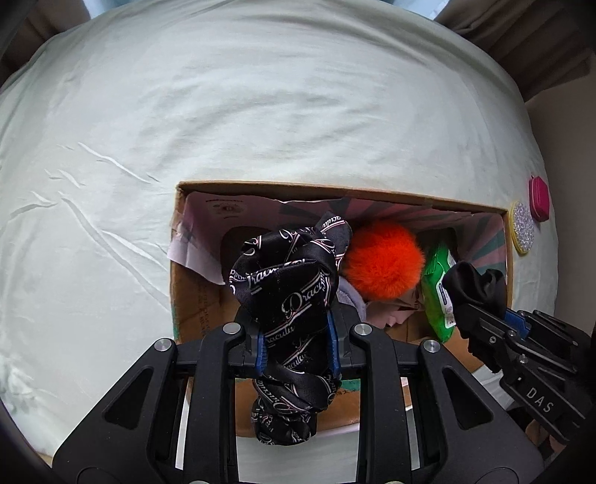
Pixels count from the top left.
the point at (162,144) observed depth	23.2 cm
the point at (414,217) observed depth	19.3 cm
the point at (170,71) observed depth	25.0 cm
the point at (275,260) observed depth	9.7 cm
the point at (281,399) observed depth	7.8 cm
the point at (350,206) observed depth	16.5 cm
